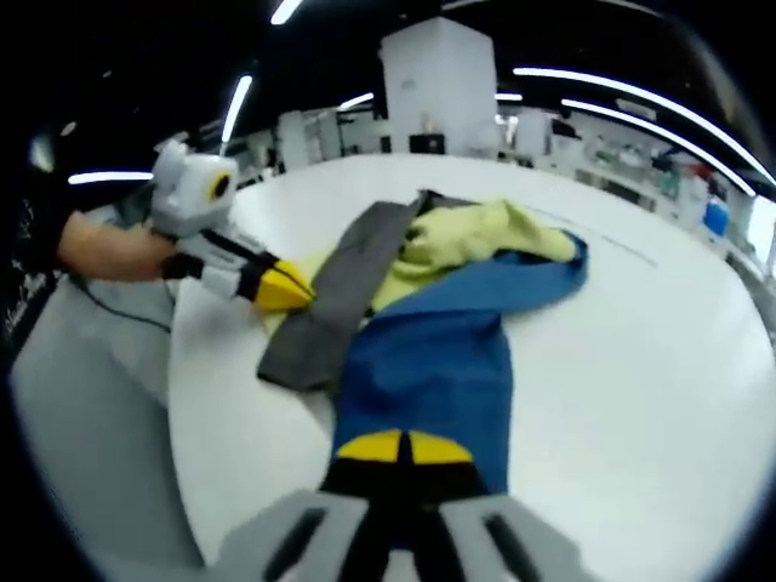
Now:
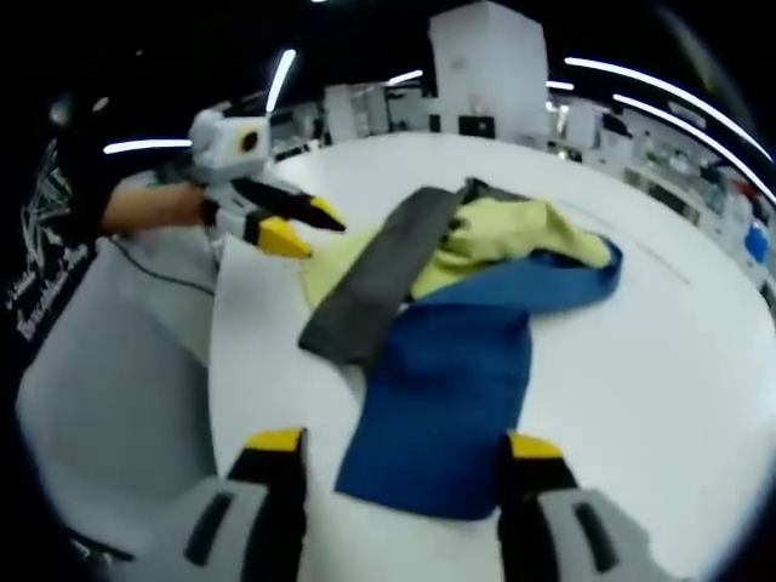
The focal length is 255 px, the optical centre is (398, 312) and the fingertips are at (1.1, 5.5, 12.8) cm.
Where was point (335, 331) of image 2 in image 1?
[293, 358]
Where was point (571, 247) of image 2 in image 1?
[536, 244]
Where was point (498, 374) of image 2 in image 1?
[477, 382]
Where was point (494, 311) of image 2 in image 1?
[462, 315]
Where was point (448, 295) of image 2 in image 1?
[410, 305]
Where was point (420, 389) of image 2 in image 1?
[392, 410]
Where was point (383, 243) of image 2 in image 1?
[339, 262]
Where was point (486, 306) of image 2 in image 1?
[453, 311]
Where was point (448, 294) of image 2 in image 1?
[410, 303]
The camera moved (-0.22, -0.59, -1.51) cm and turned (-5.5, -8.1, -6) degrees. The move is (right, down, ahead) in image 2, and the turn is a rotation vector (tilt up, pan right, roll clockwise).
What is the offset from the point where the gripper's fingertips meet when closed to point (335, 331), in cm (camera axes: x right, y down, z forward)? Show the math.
In image 1: (293, 358)
Lens distortion: small
Without the rotation = (293, 358) rotated by (5.5, 8.1, 6) degrees = (331, 323)
Shift in y = 323 − 331 = -8 px, too small to triangulate
Depth by eye ≈ 18.6 cm
Right of the camera = (x − centre x) × depth / focal length = (335 − 398) × 18.6 / 255 = -4.6 cm
Down from the camera = (y − centre y) × depth / focal length = (331 − 312) × 18.6 / 255 = 1.4 cm
From the fingertips = (right, down, depth) − fingertips = (-4.6, 1.4, 18.6) − (1.1, 5.5, 12.8) = (-5.7, -4.1, 5.8) cm
Between the fingers? no
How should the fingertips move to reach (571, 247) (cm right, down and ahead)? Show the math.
In image 1: (536, 244)
Lens distortion: too large to triangulate
Depth by eye ≈ 20.1 cm
Right of the camera ≈ 16.9 cm
Down from the camera ≈ -6.3 cm
From the fingertips = (right, down, depth) − fingertips = (16.9, -6.3, 20.1) − (1.1, 5.5, 12.8) = (15.8, -11.8, 7.3) cm
Between the fingers? no
